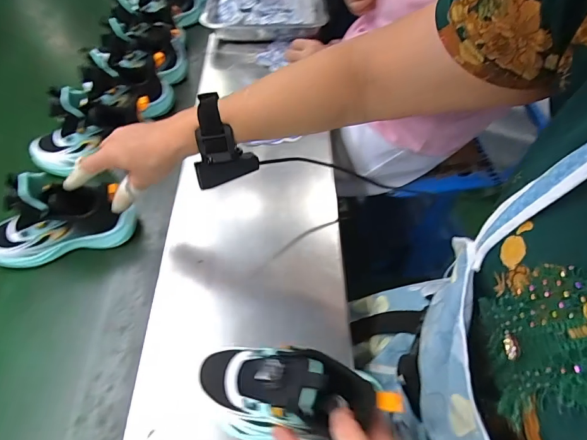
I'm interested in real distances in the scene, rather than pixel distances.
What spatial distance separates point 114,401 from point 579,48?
19.66 inches

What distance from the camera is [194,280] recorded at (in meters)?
0.638

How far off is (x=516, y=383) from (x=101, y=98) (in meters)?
0.648

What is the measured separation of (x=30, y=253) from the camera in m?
0.478

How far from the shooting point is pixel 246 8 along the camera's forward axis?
0.798m

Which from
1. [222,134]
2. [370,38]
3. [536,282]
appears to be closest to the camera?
[536,282]

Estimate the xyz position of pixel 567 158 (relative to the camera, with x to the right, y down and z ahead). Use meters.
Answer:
(0.135, -0.031, 0.188)

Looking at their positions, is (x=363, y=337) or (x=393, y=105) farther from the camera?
(x=363, y=337)

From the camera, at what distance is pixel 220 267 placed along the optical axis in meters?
0.660

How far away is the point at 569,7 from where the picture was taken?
197 mm

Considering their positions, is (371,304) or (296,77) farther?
(371,304)

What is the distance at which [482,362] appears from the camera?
273 mm

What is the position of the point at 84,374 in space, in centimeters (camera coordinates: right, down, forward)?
(-44.4, 32.9, 78.2)

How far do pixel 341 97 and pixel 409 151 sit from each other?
0.411 metres

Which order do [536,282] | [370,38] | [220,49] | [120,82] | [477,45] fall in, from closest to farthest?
[536,282], [477,45], [370,38], [120,82], [220,49]

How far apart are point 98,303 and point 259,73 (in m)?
0.601

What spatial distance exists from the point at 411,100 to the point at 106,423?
442 mm

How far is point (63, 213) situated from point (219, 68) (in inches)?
17.82

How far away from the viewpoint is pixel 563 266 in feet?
0.609

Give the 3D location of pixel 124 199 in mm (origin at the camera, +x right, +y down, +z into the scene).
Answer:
(-189, -23, 408)

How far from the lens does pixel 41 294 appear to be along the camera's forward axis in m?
0.744

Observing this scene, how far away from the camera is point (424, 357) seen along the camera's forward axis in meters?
0.354

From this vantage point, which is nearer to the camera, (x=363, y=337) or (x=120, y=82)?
(x=363, y=337)
